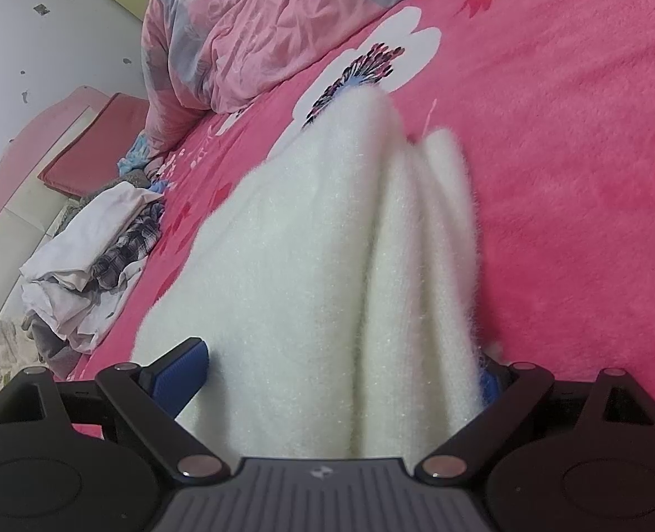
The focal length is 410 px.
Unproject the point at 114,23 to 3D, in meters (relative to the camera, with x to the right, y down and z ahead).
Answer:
(-1.255, -1.418, 1.909)

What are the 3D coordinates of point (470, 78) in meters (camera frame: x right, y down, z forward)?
(0.092, -0.118, 0.235)

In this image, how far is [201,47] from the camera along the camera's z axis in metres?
0.86

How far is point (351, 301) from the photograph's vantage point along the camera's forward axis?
4.29 inches

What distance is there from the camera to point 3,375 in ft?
2.83

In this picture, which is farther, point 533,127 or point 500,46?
point 500,46

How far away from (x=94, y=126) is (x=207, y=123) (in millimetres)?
805

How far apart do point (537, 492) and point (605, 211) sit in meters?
0.11

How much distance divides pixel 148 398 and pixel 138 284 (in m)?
0.62

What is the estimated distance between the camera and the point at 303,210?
0.469 ft

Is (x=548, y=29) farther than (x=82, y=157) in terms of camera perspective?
No

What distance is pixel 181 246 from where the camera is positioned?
55.1 centimetres

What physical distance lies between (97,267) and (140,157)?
0.83 meters

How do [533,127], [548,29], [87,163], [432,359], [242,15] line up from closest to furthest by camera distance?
1. [432,359]
2. [533,127]
3. [548,29]
4. [242,15]
5. [87,163]

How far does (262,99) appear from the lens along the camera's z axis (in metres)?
0.66

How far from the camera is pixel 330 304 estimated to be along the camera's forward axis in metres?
0.11

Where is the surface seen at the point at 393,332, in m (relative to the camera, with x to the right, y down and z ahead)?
(0.017, 0.017, 0.102)

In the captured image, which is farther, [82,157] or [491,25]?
[82,157]

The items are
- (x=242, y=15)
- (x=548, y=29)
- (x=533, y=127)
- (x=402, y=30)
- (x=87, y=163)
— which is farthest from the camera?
(x=87, y=163)

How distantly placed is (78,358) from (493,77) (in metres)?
0.84

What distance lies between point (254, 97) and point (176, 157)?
19.45 inches

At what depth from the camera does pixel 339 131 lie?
158 millimetres

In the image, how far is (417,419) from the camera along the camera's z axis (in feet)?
0.29
